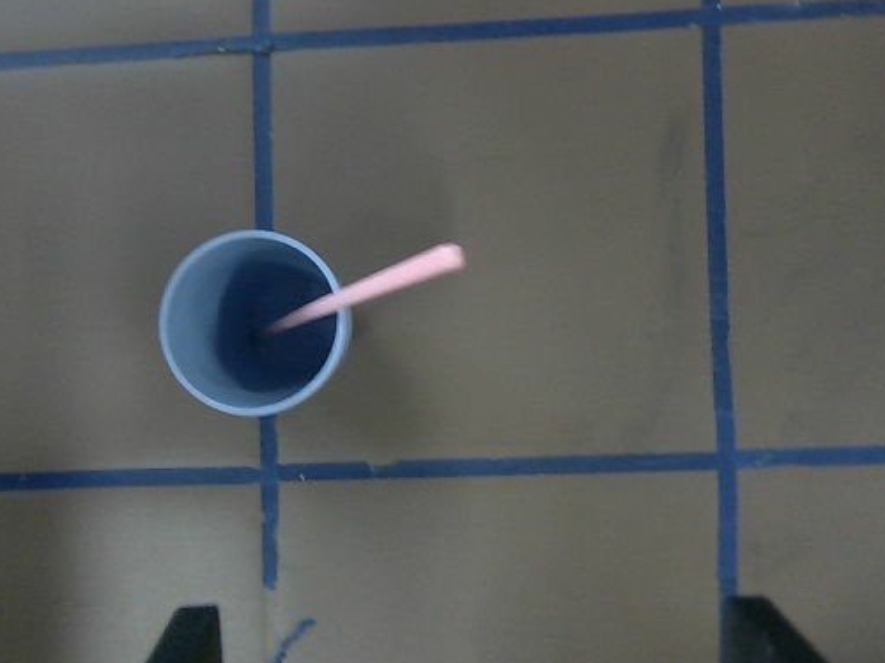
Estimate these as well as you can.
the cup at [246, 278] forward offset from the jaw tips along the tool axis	26.3 centimetres
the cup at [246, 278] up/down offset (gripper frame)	5.6 centimetres up
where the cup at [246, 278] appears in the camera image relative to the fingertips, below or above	above
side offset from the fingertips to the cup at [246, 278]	9.4 centimetres left
